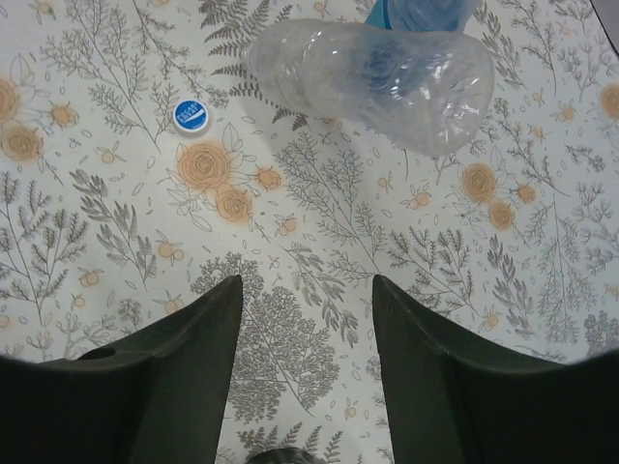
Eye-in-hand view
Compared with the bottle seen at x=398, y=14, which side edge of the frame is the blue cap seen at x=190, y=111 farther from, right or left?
right
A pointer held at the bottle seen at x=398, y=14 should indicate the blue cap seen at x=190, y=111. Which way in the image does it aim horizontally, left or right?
left
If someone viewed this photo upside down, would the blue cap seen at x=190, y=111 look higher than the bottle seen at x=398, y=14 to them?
yes
